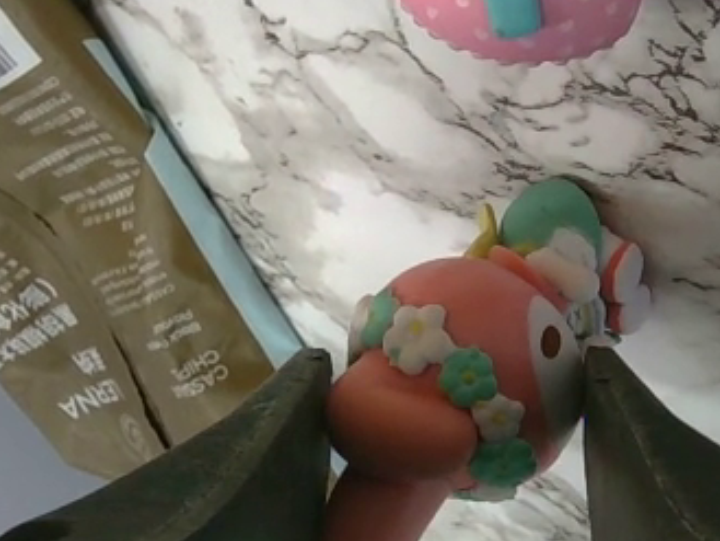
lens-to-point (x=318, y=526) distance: 131 millimeters
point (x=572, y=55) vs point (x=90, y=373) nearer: point (x=572, y=55)
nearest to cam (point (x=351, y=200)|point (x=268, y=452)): point (x=268, y=452)
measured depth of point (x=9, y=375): 407 millimeters
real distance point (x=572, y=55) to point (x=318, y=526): 77 millimeters
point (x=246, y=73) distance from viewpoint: 234 millimeters
